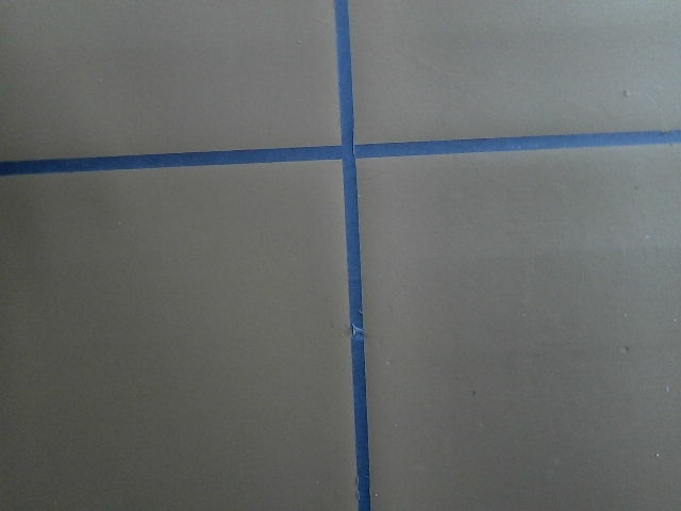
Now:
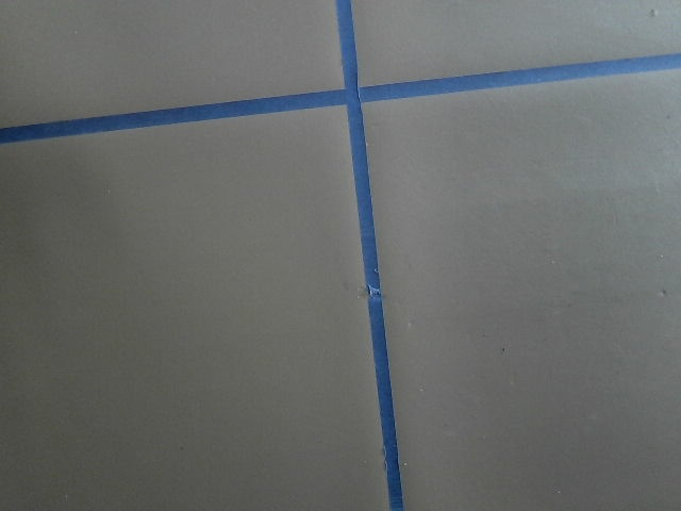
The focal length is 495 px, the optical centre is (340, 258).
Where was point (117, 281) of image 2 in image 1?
[120, 306]
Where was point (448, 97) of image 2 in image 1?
[435, 158]
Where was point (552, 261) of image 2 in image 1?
[524, 313]
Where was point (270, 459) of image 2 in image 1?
[250, 482]
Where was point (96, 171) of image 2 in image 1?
[109, 205]
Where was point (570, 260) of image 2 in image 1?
[540, 313]
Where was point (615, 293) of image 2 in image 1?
[581, 346]
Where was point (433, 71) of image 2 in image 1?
[423, 134]
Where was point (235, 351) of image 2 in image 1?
[224, 378]
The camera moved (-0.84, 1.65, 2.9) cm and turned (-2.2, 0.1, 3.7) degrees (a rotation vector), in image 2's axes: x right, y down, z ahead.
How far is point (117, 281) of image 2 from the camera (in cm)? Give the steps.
In image 1: (120, 306)
Lens distortion: small
Corrected for the turn = (120, 306) rotated by (2.2, -0.1, -3.7) degrees = (123, 301)
Disparity in y = 301 - 281 = 20 px
Pixels from centre = 301 - 258 = 43 px
Depth = (focal length · move down - pixels from centre · move ahead) / disparity = (495 · 1.65 - 43 · 2.9) / 20 = (816.75 - 124.7) / 20 = 692.05 / 20 = 34.6 cm
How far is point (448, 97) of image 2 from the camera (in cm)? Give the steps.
In image 1: (435, 158)
Lens distortion: small
Corrected for the turn = (435, 158) rotated by (2.2, -0.1, -3.7) degrees = (428, 132)
Disparity in y = 132 - 97 = 35 px
Pixels from centre = 132 - 258 = -126 px
Depth = (focal length · move down - pixels from centre · move ahead) / disparity = (495 · 1.65 - (-126) · 2.9) / 35 = (816.75 - (-365.4)) / 35 = 1182.15 / 35 = 33.8 cm
